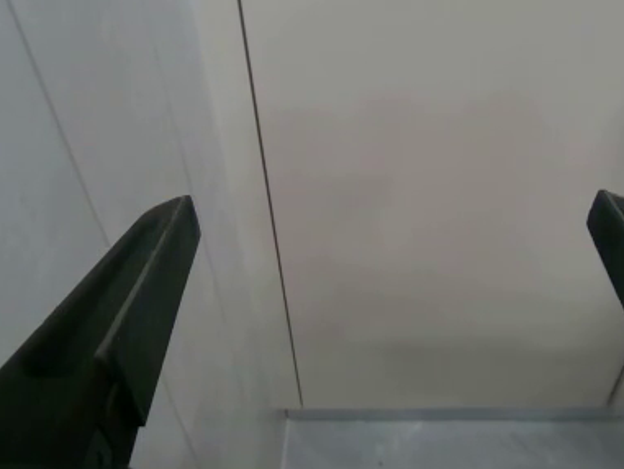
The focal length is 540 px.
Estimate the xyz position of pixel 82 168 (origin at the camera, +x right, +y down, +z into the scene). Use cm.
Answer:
(-9.2, -2.7, 22.2)

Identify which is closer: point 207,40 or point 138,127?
point 138,127

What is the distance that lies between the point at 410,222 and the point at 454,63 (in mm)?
149

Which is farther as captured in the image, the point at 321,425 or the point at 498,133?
the point at 321,425

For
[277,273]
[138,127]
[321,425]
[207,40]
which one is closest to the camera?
[138,127]

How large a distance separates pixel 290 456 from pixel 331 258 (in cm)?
34.4

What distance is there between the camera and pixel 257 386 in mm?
580

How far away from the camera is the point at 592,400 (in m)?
0.656

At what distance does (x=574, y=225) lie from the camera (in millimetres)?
467

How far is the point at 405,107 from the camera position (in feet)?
1.321

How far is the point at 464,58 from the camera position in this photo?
37.5 cm

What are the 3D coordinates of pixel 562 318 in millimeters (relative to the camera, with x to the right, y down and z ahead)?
(273, 92, 553)

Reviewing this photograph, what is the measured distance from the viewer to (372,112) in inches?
15.99

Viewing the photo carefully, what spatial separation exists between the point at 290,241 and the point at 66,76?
304 millimetres

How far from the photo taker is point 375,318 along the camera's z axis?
0.565m

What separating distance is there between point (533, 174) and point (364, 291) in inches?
7.83

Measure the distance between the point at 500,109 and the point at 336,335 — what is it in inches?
11.97

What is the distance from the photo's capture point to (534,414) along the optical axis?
2.304ft

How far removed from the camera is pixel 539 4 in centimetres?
34.9

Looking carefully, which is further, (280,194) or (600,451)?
(600,451)

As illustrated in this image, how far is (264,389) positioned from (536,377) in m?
0.329

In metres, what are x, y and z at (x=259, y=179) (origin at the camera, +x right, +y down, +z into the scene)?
(-0.043, -0.046, 0.451)

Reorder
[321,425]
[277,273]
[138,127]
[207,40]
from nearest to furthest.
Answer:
[138,127], [207,40], [277,273], [321,425]
